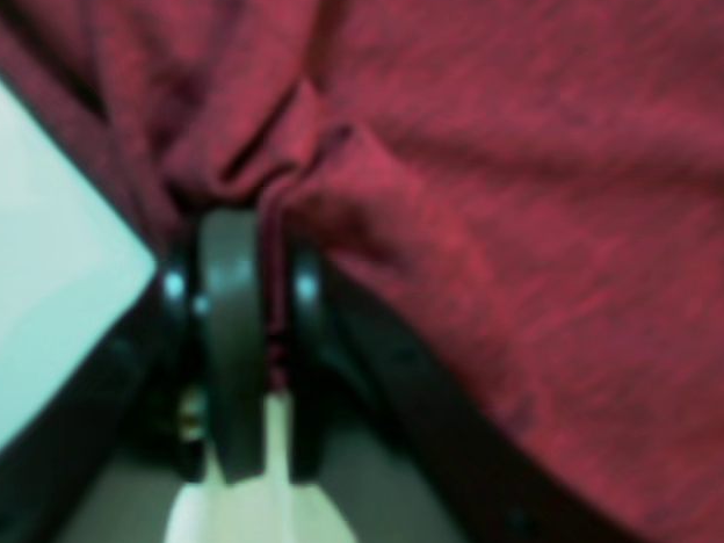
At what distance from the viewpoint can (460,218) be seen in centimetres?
13.4

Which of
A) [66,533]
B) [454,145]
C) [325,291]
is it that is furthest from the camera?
[454,145]

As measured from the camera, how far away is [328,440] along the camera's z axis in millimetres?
94

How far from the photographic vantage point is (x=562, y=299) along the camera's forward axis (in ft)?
0.468

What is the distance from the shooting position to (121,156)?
11.7cm

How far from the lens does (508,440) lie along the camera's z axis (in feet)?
0.235

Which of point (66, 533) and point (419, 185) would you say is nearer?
point (66, 533)

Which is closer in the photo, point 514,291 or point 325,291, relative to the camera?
point 325,291

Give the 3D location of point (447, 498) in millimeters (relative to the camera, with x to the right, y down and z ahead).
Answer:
(8, 22, 61)

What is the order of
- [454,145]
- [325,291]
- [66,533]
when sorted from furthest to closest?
[454,145] → [325,291] → [66,533]

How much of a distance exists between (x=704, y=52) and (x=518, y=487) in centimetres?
12.0

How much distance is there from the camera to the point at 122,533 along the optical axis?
0.070 metres

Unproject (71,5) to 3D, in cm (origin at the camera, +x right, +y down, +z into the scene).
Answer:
(-5.7, -5.2, 12.0)

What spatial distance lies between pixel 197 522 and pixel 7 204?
8.0 cm

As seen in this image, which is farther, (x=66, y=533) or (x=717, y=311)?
(x=717, y=311)

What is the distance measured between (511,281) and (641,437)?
0.045 m

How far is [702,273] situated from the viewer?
0.492ft

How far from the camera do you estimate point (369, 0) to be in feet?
0.429

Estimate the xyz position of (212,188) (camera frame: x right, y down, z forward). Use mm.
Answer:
(-28, -15, 116)

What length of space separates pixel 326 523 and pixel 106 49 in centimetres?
10.8

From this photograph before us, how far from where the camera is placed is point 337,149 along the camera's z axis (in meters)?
0.126

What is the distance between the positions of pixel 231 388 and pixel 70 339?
5.4cm

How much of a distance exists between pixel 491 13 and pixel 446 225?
4.6 cm
